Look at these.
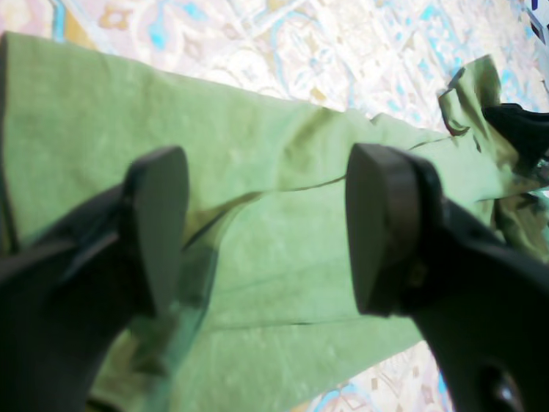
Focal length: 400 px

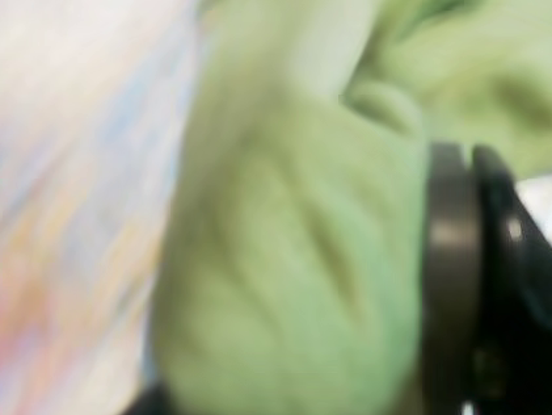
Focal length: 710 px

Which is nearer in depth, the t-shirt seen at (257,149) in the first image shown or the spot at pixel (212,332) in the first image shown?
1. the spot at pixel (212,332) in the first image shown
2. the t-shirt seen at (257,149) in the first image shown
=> 1
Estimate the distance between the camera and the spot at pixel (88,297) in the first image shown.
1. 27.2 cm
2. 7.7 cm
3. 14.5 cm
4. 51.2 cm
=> 2
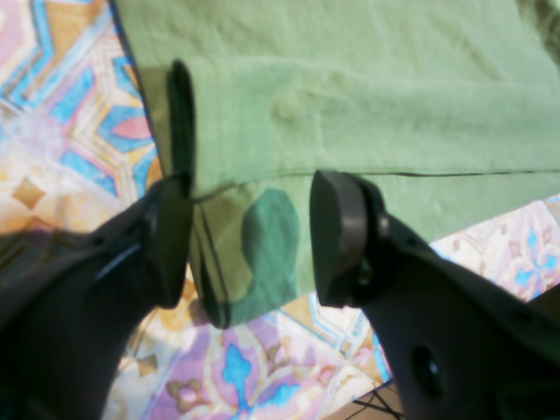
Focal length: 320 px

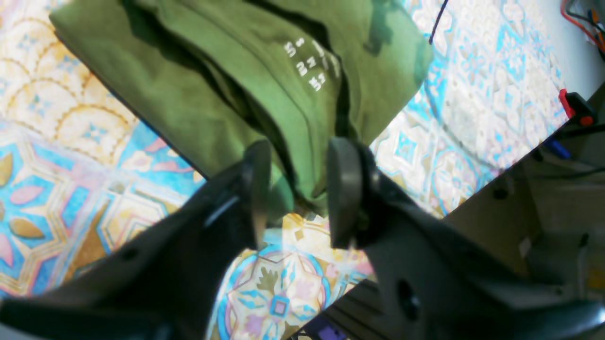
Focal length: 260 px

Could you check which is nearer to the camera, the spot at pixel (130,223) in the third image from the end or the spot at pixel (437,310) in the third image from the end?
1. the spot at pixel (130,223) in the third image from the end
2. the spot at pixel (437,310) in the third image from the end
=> 2
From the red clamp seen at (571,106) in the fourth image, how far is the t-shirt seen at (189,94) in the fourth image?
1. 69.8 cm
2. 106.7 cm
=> 1
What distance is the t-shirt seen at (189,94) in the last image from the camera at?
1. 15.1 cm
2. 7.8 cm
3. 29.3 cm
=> 1
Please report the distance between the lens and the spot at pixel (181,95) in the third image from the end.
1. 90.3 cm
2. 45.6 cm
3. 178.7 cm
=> 2
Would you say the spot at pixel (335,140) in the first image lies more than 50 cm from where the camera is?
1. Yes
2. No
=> 2
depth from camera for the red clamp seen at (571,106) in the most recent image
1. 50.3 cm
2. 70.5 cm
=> 1
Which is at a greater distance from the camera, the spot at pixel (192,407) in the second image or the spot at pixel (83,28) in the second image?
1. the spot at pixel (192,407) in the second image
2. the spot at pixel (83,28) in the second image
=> 2
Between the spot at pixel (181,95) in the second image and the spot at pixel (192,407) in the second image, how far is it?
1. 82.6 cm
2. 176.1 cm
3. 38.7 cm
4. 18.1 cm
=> 3
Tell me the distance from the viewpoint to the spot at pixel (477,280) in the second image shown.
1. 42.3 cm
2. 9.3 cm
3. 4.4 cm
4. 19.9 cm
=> 2
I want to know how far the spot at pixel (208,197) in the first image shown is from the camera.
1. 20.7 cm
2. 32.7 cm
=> 1
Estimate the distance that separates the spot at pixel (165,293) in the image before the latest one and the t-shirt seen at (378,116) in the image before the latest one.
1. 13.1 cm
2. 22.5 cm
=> 1
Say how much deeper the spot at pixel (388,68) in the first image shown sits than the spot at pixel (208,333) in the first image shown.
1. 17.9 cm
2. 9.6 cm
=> 1
